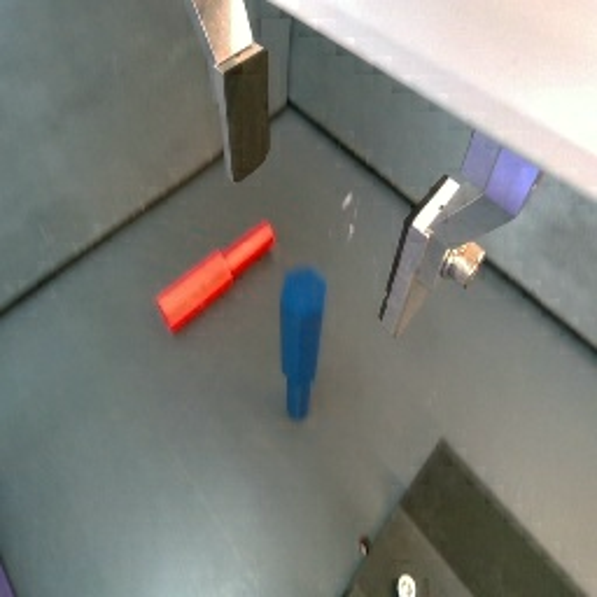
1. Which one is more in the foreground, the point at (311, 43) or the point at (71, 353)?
point at (71, 353)
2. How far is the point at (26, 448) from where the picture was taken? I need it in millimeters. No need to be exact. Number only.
234
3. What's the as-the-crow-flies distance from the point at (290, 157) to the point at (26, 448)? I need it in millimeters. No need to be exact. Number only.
284
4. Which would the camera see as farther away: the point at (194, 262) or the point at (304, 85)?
point at (304, 85)
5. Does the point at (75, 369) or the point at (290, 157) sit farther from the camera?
point at (290, 157)
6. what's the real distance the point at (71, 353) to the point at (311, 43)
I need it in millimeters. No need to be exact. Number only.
305
